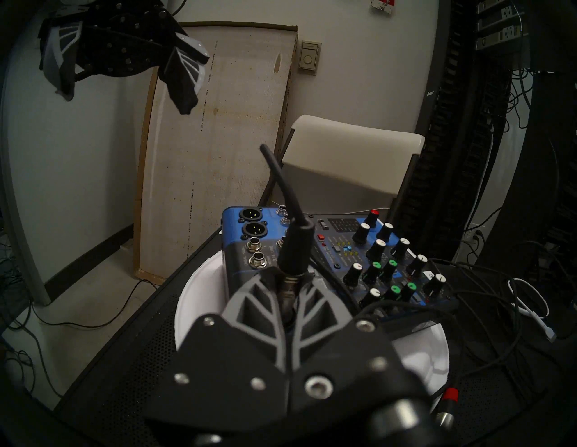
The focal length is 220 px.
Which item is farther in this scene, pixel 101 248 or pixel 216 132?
pixel 101 248

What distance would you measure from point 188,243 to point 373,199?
0.94 metres

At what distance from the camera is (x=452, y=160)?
0.82 meters

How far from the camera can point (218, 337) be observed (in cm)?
6.7

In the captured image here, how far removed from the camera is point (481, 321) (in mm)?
197

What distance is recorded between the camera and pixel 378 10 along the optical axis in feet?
2.51

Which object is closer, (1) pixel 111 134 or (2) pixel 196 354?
(2) pixel 196 354

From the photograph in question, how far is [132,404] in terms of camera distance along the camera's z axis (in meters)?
0.10

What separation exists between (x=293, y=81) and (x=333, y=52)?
21.3cm

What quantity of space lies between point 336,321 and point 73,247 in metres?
1.33

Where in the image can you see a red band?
(451,395)

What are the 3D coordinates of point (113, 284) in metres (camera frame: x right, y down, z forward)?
(-0.847, 0.326, 0.969)

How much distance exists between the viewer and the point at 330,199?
1121 millimetres

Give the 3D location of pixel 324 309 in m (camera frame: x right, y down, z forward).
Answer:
(0.016, 0.037, 0.087)

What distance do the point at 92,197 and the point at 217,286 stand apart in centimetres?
118.8

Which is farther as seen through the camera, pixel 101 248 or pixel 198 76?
pixel 101 248

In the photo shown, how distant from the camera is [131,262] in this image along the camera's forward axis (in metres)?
1.13

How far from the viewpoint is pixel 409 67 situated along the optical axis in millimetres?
843
